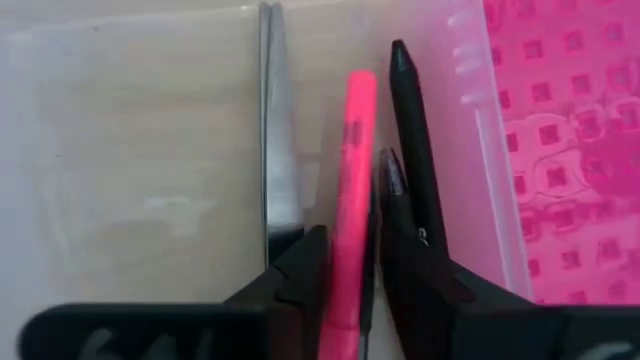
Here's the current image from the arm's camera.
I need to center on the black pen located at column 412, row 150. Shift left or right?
right
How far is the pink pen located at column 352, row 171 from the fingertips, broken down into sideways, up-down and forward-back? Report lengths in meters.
The move is 0.002 meters to the left, 0.026 meters up and 0.010 meters back.
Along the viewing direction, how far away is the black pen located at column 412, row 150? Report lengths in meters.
Close to 0.100 meters.
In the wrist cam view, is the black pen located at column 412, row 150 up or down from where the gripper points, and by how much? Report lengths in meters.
Should be 0.029 meters up.
